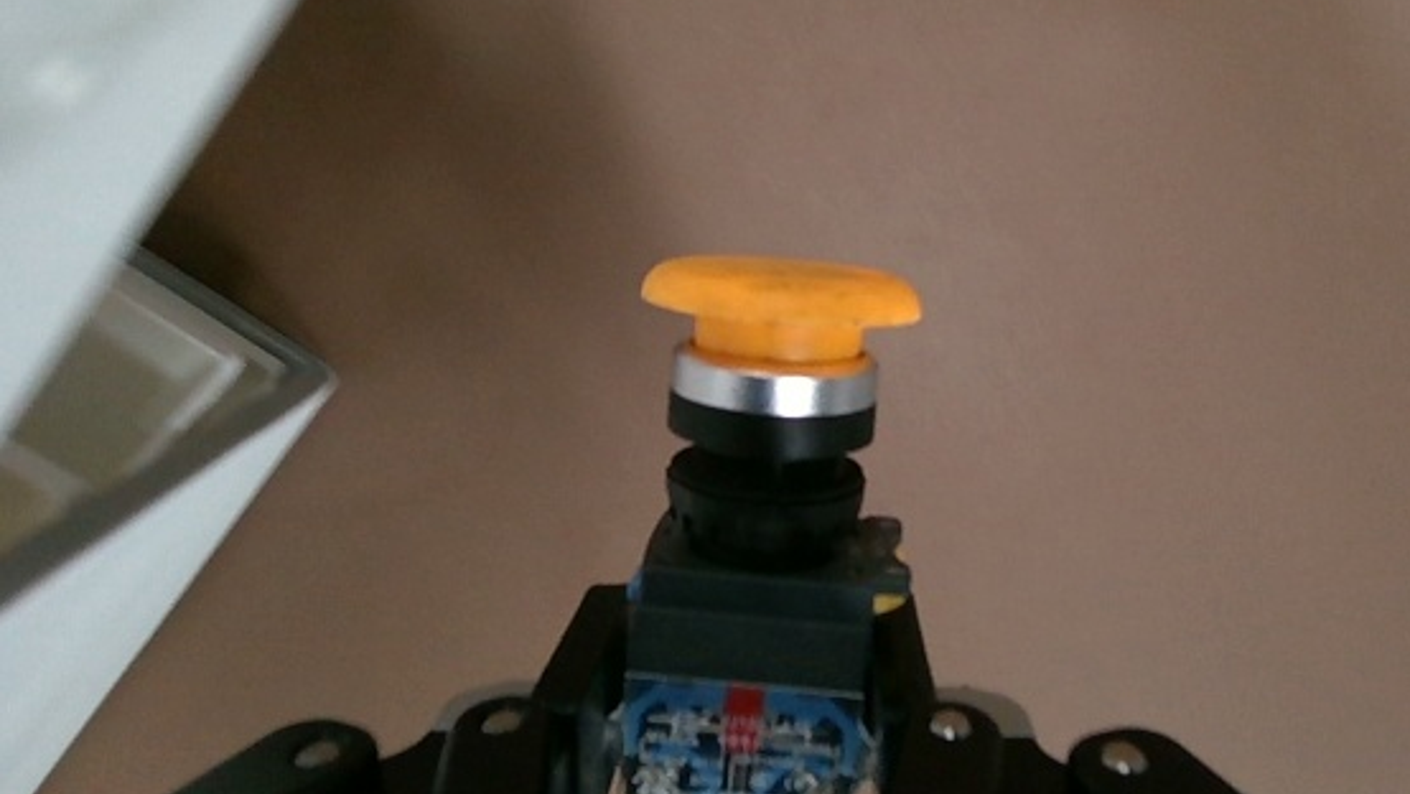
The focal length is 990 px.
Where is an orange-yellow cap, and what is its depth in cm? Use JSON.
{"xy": [782, 311], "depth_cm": 13.1}
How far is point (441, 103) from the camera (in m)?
0.405
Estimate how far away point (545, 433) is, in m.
0.431
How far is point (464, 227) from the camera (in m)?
0.414
